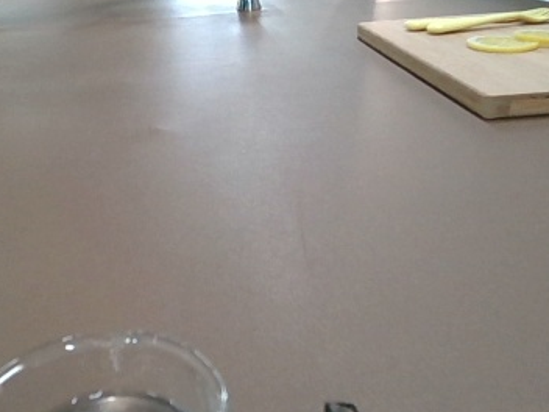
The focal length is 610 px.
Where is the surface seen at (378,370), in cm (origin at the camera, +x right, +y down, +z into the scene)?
(3.3, 5.4, 20.3)

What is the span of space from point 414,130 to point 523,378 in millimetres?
242

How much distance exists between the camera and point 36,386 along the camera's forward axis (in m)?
0.162

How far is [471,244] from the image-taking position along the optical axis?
0.278 metres

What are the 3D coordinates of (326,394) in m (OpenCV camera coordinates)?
(0.016, 0.059, 0.193)

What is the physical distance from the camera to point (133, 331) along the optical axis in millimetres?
219

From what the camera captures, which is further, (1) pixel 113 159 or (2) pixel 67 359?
(1) pixel 113 159

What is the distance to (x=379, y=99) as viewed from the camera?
487 mm

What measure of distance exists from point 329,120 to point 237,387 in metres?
0.279

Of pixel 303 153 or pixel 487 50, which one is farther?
pixel 487 50

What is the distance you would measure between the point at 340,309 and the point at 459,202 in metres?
0.114

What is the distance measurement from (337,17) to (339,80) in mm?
353

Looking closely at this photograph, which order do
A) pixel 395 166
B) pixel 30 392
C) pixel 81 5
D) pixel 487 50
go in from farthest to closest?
pixel 81 5, pixel 487 50, pixel 395 166, pixel 30 392

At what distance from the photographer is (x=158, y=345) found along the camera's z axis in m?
0.189

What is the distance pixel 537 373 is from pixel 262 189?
17.0 cm

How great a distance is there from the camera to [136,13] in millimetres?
1022

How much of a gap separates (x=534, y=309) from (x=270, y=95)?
31.8 centimetres

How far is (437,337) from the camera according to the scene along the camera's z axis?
0.219 m

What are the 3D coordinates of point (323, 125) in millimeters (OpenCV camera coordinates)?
(33, -56, 431)

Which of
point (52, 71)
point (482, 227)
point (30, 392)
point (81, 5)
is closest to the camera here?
point (30, 392)

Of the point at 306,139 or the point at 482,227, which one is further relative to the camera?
the point at 306,139

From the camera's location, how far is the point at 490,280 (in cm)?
25.2

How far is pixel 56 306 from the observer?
0.770 ft
